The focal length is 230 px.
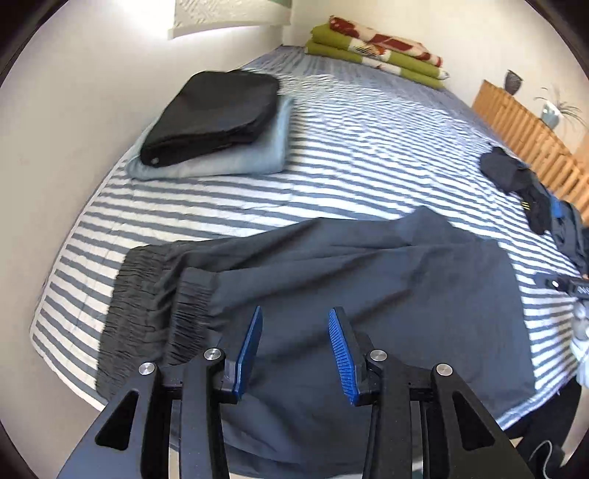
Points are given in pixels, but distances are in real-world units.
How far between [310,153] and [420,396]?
0.392m

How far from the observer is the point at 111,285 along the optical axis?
8.46 inches

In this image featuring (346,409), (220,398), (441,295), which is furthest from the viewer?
(441,295)

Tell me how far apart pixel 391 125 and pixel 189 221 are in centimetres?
52.2

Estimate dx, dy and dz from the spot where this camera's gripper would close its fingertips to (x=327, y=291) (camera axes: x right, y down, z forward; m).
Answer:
(0.033, 0.005, 0.099)

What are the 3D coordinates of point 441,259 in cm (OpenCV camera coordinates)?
(19.4, 0.9, 25.7)

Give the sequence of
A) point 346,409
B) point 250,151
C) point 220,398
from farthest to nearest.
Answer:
point 250,151 > point 346,409 > point 220,398

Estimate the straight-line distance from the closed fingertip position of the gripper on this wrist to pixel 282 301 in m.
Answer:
0.093

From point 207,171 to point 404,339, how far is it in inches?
14.05

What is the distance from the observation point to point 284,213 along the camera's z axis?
297 millimetres

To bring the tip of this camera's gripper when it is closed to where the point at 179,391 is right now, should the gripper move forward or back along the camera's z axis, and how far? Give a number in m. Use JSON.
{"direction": "back", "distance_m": 0.069}

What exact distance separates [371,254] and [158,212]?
0.290m

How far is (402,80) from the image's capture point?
92.6 centimetres

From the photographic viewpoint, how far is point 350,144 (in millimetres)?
409

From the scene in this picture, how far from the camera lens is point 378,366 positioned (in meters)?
0.070

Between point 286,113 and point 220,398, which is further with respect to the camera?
point 286,113

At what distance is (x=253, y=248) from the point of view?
247mm

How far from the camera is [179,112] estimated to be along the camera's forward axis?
0.322m

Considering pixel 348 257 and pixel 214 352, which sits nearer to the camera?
pixel 214 352

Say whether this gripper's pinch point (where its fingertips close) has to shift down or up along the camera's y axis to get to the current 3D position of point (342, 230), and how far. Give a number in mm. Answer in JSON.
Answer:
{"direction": "up", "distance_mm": 61}

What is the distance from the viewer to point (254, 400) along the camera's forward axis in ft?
0.564

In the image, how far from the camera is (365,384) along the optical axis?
6.5 centimetres

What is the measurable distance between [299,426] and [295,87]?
79.4 centimetres

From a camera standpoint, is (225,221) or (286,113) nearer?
(225,221)

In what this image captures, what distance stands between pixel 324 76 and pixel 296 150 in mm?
616

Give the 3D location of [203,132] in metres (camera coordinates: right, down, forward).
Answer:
(-0.136, -0.179, 0.287)

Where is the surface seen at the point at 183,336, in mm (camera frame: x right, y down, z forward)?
(-108, 82, 193)
